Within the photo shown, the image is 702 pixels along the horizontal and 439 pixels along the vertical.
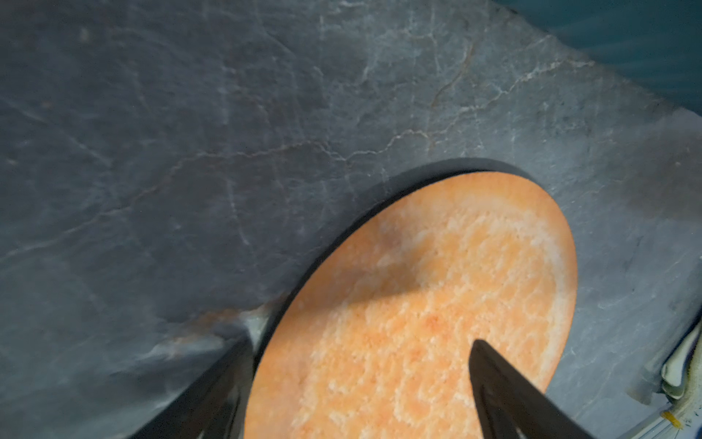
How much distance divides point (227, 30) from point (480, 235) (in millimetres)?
125

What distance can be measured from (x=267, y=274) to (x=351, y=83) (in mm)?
72

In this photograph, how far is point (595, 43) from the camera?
0.328 ft

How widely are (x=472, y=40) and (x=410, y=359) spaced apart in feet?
0.450

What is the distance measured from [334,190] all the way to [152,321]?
0.245 ft

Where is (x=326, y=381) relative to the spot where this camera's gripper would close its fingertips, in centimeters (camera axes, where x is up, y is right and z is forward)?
(-1.6, -1.1, 1.1)

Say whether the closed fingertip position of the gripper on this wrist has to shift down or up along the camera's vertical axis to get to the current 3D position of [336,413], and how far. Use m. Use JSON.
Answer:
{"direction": "down", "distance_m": 0.034}

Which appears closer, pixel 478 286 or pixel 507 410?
pixel 507 410

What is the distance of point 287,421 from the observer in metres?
0.103

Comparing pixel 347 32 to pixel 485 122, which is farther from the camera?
pixel 485 122

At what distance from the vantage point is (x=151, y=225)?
76 millimetres

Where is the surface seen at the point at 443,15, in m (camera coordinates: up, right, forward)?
(0.072, 0.035, 0.094)

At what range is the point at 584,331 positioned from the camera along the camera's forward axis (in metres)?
0.202

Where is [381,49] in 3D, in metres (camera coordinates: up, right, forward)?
(0.056, 0.010, 0.088)

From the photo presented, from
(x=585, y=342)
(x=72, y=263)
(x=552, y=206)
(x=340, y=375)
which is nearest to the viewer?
(x=72, y=263)

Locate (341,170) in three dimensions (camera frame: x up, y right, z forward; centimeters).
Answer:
(1.6, -0.4, 9.4)

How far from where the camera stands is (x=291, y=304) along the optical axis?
3.66 inches

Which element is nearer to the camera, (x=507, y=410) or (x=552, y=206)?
(x=507, y=410)

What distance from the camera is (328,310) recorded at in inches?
3.89

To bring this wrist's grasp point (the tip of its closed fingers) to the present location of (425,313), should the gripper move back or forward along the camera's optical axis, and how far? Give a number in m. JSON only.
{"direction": "forward", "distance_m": 0.023}

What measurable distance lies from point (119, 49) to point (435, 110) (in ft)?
0.337

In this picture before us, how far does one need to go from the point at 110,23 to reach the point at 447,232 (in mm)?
127

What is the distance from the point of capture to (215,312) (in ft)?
0.293

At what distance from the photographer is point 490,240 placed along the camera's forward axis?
12.4 centimetres

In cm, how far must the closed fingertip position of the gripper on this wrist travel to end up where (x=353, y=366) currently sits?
1.9

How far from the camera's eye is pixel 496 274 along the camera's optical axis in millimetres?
131

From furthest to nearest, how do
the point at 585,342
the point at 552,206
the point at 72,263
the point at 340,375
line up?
the point at 585,342, the point at 552,206, the point at 340,375, the point at 72,263
